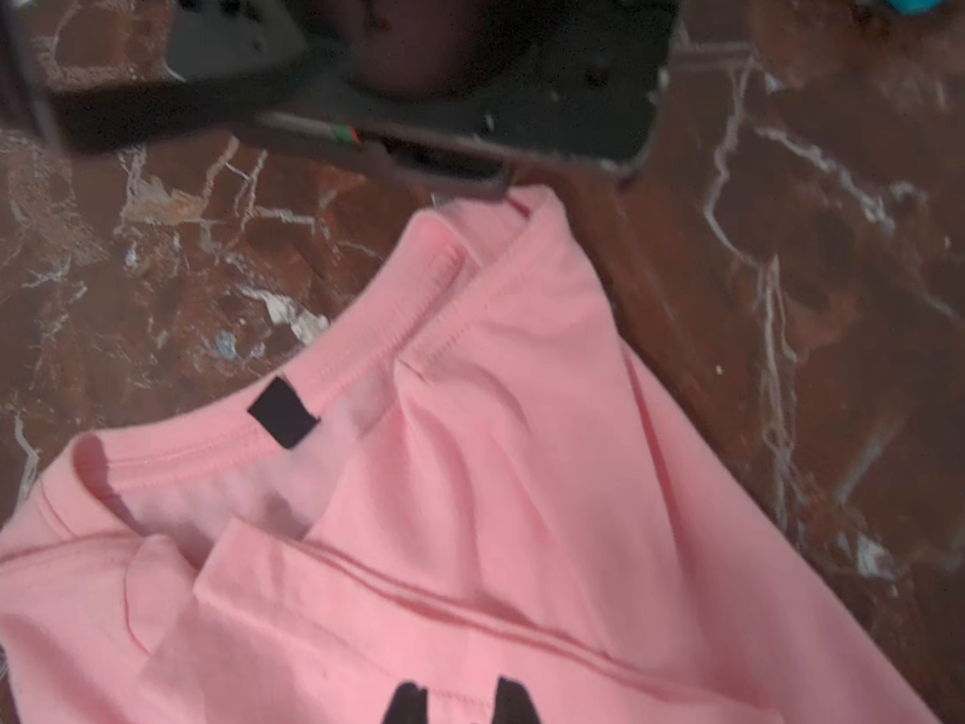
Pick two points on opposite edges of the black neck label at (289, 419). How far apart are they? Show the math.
Real size ~ 2.1 cm
Opposite edges: (263, 391), (305, 436)
Apparent size = sqrt((305 - 263)**2 + (436 - 391)**2) = 62 px
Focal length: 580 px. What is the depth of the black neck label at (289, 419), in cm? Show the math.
Depth = focal length * real size / apparent size = 580 * 2.1 / 62 = 19.6 cm
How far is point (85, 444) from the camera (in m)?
0.204
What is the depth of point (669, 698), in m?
0.163
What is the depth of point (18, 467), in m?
0.213
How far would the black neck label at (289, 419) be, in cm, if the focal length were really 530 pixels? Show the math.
Depth = focal length * real size / apparent size = 530 * 2.1 / 62 = 18.0 cm
